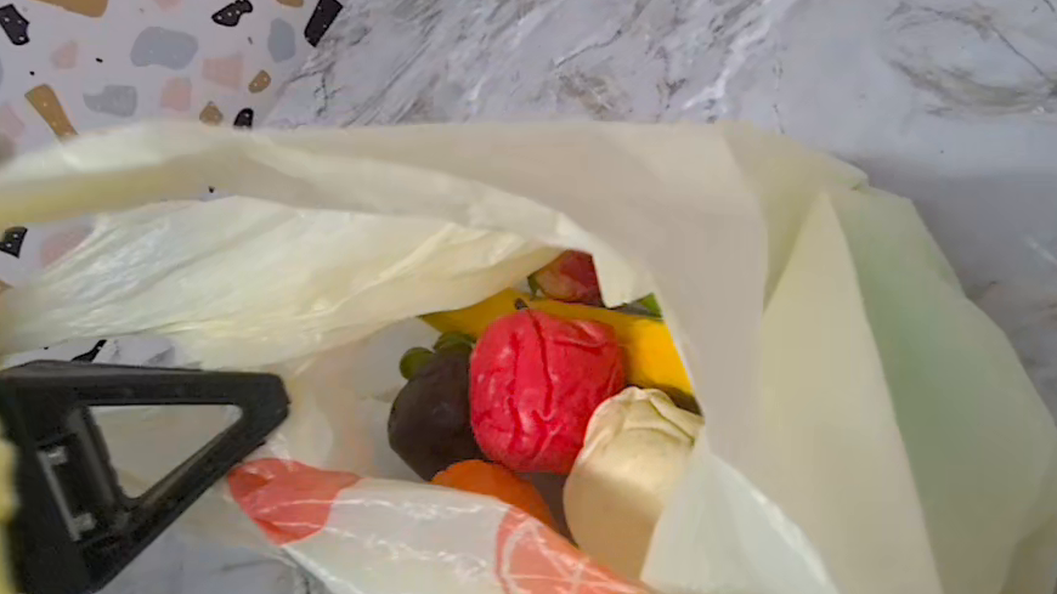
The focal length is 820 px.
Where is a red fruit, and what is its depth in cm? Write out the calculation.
Location: (552, 365)
Edges: (470, 379), (597, 406)
Size in the image = √((597 − 470)² + (406 − 379)²) = 130 px
Physical size ≈ 5.6 cm
Depth = focal length × physical size / size in the image = 820 × 5.6 / 130 = 35.3 cm
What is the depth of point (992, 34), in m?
0.40
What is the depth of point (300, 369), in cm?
27.8
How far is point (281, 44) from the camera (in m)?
0.81
